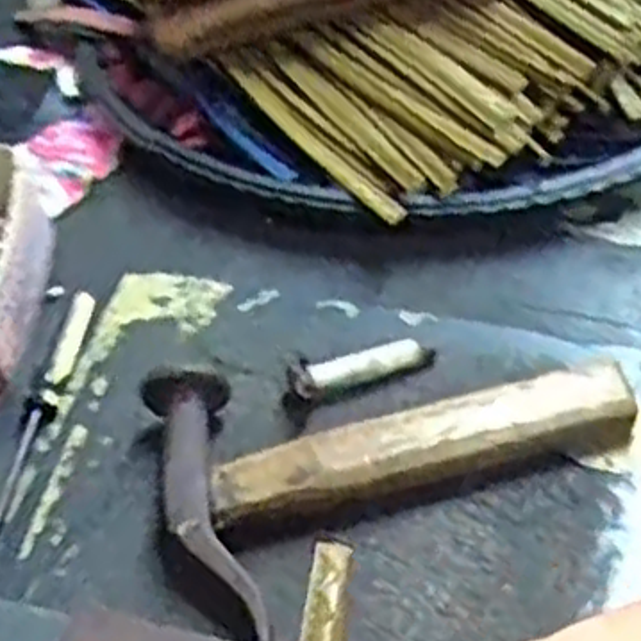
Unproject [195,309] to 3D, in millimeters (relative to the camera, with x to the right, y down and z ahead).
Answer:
(-61, -5, 541)

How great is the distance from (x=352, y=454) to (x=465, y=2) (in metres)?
0.286

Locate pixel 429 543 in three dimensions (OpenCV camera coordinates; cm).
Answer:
(4.5, 9.1, 44.3)

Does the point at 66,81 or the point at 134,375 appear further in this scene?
the point at 66,81

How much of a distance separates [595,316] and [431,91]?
0.147 metres

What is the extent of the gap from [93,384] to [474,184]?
21.4 cm

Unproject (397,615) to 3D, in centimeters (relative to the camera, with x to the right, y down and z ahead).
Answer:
(3.0, 11.6, 42.6)

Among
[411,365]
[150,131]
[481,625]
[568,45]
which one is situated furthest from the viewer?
[150,131]

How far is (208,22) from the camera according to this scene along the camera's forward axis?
2.052ft

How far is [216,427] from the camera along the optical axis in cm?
50.0

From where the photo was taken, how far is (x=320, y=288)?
0.566m

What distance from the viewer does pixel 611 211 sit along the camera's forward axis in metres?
0.575

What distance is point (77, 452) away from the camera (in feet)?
1.612

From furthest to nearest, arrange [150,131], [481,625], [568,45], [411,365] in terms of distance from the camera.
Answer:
1. [150,131]
2. [568,45]
3. [411,365]
4. [481,625]

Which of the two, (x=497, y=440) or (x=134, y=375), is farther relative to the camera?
(x=134, y=375)

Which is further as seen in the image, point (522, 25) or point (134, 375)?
point (522, 25)

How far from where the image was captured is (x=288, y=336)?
0.527 metres

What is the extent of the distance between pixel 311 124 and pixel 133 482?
0.228 metres

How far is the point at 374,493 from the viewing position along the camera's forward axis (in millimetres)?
448

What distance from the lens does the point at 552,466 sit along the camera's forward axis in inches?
18.00

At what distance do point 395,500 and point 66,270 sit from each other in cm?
25.2

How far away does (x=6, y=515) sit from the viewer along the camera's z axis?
18.62 inches

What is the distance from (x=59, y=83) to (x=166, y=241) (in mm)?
145
